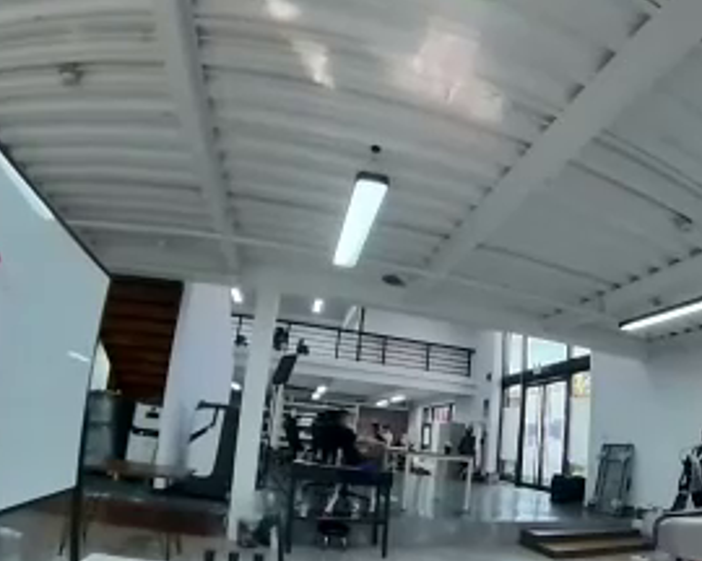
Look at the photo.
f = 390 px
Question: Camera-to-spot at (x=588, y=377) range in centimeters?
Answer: 525 centimeters, roughly.

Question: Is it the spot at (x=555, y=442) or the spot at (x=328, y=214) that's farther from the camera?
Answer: The spot at (x=555, y=442) is farther.

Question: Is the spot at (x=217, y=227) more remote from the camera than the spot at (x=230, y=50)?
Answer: yes

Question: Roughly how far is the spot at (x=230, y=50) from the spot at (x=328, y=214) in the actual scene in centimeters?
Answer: approx 164 centimeters

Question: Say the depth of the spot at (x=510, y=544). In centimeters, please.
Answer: The camera is 381 centimeters from the spot at (x=510, y=544).

